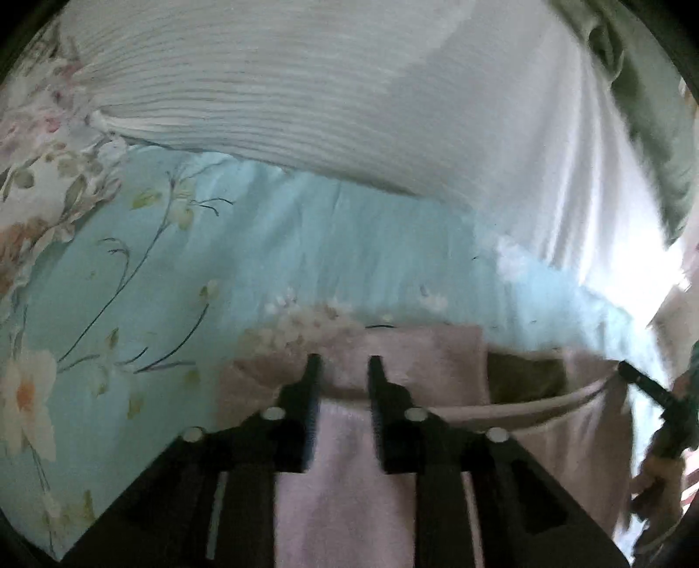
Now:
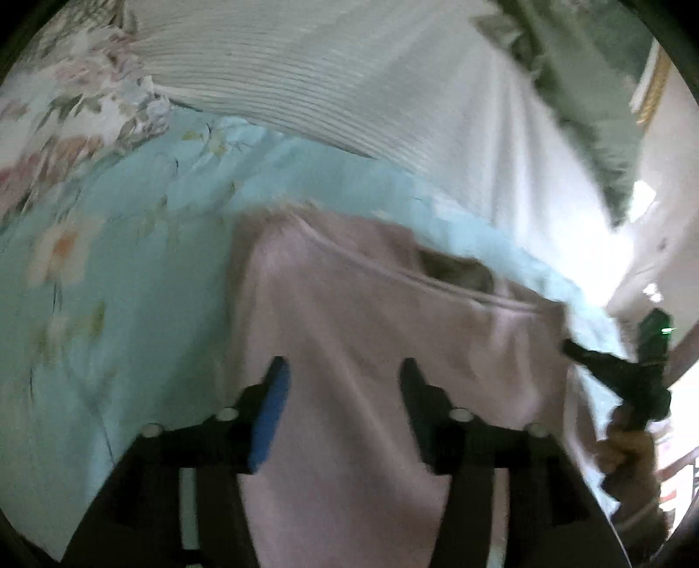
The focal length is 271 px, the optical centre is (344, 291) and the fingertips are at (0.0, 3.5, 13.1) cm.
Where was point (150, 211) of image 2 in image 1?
[100, 351]
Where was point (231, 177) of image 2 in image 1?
[203, 270]
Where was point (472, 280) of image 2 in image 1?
[547, 384]
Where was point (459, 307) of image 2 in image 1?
[535, 439]
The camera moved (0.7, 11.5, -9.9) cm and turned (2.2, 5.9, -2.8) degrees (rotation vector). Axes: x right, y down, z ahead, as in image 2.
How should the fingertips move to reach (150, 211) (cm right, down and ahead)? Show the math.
In image 1: (100, 351)
Lens distortion: too large to triangulate
Estimated depth ≈ 20.2 cm
Right of the camera ≈ -18.6 cm
Down from the camera ≈ -7.7 cm
From the fingertips = (right, down, depth) − fingertips = (-18.6, -7.7, 20.2) − (0.0, 3.5, 13.1) = (-18.6, -11.2, 7.1) cm
Between the fingers? no
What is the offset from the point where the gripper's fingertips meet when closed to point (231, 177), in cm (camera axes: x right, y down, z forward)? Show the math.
In image 1: (203, 270)
Lens distortion: too large to triangulate
Estimated depth ≈ 26.3 cm
Right of the camera ≈ -12.6 cm
Down from the camera ≈ -12.7 cm
From the fingertips = (right, down, depth) − fingertips = (-12.6, -12.7, 26.3) − (0.0, 3.5, 13.1) = (-12.6, -16.2, 13.2) cm
Between the fingers? no
